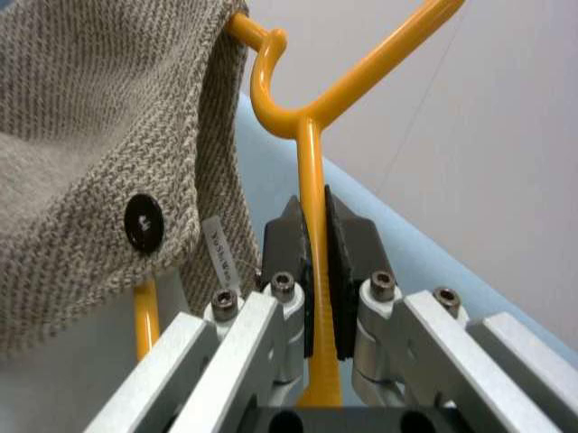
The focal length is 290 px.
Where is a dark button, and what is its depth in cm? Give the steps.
Pixel: (143, 214)
Endpoints: (125, 225), (163, 221)
Size in pixels = √((163 − 125)² + (225 − 221)²) = 38 px
Actual size ≈ 1.7 cm
Depth = focal length × actual size ÷ size in pixels = 290 × 1.7 ÷ 38 = 13.0 cm
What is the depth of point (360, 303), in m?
0.087
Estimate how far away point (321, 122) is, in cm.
13.4
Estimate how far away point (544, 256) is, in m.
0.487
